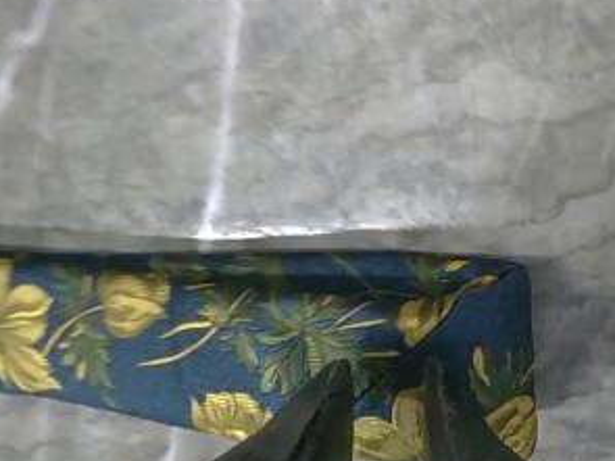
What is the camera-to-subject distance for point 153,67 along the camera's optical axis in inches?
7.09

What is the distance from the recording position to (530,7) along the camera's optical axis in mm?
140

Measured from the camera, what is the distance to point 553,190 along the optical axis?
148 mm

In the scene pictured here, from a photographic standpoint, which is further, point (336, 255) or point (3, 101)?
point (3, 101)

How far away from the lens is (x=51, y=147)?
7.89 inches

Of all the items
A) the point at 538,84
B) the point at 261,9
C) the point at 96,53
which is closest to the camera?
the point at 538,84

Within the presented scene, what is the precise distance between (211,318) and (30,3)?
7.9 cm

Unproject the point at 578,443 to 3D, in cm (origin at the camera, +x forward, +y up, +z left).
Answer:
(16.1, -4.3, -5.5)

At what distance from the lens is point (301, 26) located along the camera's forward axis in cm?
16.1

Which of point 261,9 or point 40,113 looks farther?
point 40,113

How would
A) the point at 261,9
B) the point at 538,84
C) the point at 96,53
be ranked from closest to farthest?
the point at 538,84 → the point at 261,9 → the point at 96,53

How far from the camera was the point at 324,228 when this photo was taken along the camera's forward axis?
0.567 feet

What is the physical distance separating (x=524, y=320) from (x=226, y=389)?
0.067 m

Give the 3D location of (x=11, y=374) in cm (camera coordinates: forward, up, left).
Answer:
(21.0, -3.6, 7.2)

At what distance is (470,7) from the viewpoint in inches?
5.71

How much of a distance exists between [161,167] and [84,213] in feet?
0.089

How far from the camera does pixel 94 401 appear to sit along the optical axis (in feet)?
0.654

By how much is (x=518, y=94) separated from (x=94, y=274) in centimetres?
10.3

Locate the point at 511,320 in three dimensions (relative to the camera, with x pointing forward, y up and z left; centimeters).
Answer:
(15.2, -1.7, -3.9)

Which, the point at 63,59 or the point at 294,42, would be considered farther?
the point at 63,59

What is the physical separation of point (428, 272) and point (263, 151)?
0.142 feet

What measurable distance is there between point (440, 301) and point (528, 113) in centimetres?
3.8

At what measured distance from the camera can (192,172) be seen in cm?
18.4
